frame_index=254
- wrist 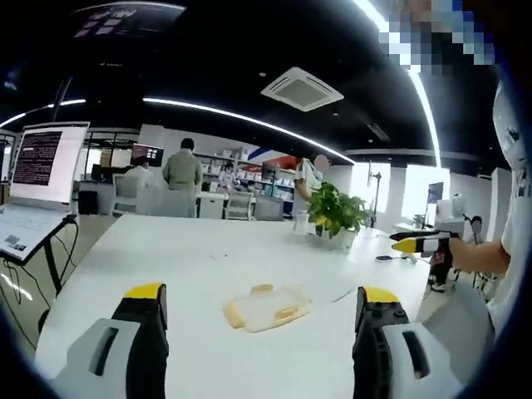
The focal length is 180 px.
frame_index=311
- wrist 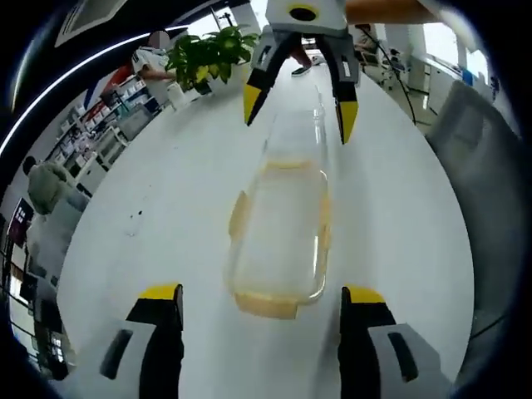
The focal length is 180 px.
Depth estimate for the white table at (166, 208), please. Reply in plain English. The white table at (166, 208) appears at a camera distance of 289 mm.
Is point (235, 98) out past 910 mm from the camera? no
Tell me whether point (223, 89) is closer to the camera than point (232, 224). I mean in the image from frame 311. no
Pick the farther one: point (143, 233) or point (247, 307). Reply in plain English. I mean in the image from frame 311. Of the pair point (143, 233) and point (247, 307), the one farther out is point (143, 233).
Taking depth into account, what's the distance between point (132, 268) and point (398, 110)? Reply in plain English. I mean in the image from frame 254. Between point (132, 268) and point (398, 110), the distance is 3977 mm.
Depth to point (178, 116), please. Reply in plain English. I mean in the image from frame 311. The camera sees point (178, 116) at a depth of 637 mm.
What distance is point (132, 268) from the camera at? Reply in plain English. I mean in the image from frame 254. The camera is separated from point (132, 268) by 368 mm.
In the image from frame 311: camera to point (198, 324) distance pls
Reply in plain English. The camera sees point (198, 324) at a depth of 161 mm.
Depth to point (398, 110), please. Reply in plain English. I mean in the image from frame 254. Measured from the camera, point (398, 110) is 2194 mm away.
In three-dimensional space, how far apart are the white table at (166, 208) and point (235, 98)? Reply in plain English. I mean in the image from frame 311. The white table at (166, 208) and point (235, 98) sit about 465 mm from each other.
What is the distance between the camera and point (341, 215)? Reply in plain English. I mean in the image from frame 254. The distance between the lens and point (341, 215) is 810 mm.
